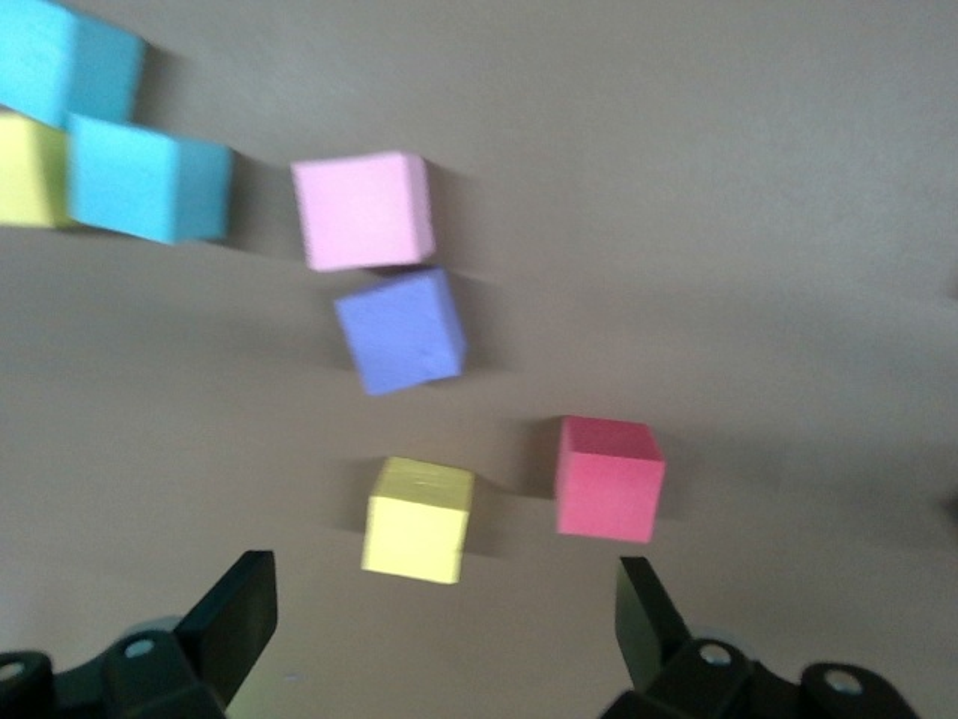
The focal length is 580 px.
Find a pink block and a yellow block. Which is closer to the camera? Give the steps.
Pink block: at (364, 205), depth ≈ 32.6 cm
Yellow block: at (421, 501), depth ≈ 38.6 cm
Compare the depths: 32.6 < 38.6
Closer: pink block
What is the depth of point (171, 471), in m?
0.452
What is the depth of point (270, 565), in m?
0.146
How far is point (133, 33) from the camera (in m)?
0.362
